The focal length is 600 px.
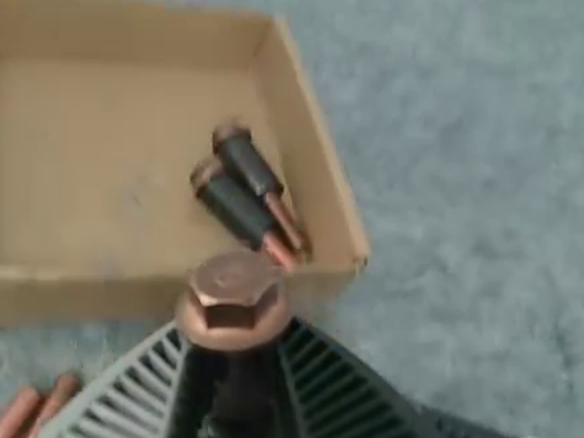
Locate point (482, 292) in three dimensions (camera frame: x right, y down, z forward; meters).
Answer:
(0.087, 0.034, 0.274)

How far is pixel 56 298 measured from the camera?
197 mm

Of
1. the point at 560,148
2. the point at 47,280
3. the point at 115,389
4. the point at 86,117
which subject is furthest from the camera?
the point at 560,148

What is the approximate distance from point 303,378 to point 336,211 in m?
0.165

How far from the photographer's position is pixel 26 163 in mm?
263

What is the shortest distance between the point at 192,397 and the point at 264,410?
0.065ft

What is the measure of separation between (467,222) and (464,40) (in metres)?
0.169

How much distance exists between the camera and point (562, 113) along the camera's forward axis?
39.0 centimetres

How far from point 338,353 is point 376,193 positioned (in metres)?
0.205

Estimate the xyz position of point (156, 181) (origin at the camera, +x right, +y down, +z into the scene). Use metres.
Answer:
(-0.062, -0.017, 0.275)

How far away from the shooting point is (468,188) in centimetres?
32.5

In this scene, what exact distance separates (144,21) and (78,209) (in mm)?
105

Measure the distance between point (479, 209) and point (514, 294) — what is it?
0.056m

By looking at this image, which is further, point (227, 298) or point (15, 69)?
point (15, 69)

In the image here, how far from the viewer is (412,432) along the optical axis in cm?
8.9

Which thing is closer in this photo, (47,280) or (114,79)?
(47,280)

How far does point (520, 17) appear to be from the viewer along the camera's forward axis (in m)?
0.455

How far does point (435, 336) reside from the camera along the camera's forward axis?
0.829 feet

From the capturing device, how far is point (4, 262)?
23.0 centimetres

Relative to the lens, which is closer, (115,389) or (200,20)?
(115,389)

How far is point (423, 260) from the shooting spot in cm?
28.2

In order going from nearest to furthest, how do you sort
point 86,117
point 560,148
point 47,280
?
point 47,280
point 86,117
point 560,148

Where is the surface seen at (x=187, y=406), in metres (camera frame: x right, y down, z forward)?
(-0.017, 0.031, 0.099)
